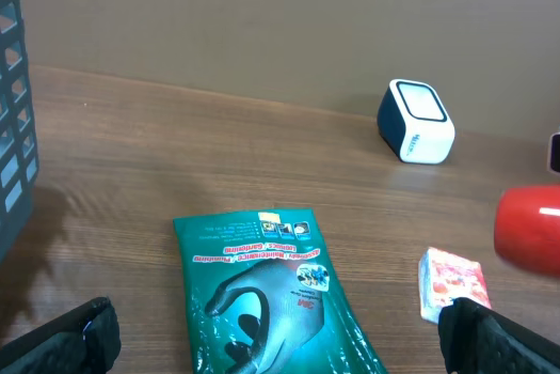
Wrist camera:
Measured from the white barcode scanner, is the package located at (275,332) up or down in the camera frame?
Down
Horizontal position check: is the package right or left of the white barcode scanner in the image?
Left
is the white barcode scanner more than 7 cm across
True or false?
True
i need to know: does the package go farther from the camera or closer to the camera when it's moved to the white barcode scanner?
Farther
